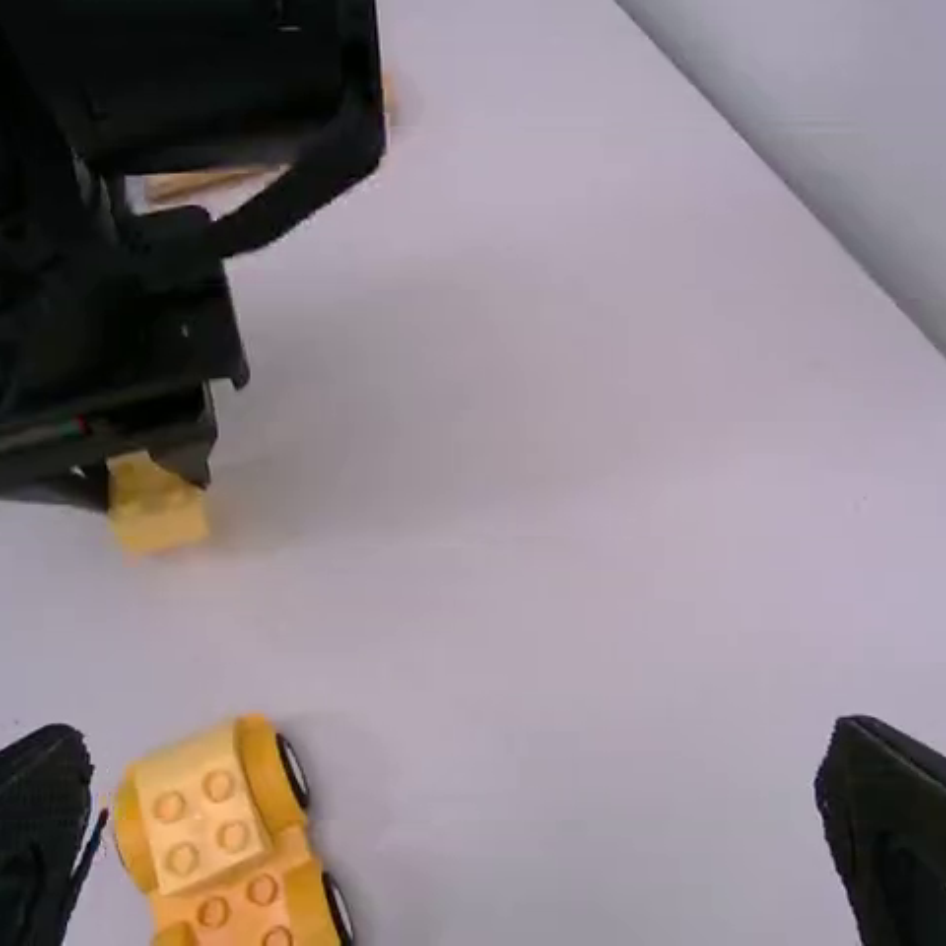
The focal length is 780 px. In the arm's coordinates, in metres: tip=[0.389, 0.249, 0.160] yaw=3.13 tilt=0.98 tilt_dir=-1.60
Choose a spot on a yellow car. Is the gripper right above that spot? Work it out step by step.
Yellow car: at (233, 844)
Spot straight below the gripper: (453, 873)
Offset right in the picture: about -0.067 m
Offset up in the picture: about 0.005 m
Picture right, in the arm's axes = (cos(yaw), sin(yaw)) = (cos(3.13), sin(3.13)) = (-1.000, 0.012)
Picture up, in the arm's axes = (-sin(yaw), cos(yaw)) = (-0.012, -1.000)
Move = offset right * picture right + offset up * picture up = -0.067 * (-1.000, 0.012) + 0.005 * (-0.012, -1.000) = (0.067, -0.006) m
Goal = tip + move = (0.389, 0.249) + (0.067, -0.006) = (0.456, 0.243) m
Length of the move = sqrt(0.067^2 + (-0.006)^2) = 0.067 m
Lined up (within 0.02 m)? 0.067 >= 0.02, so no
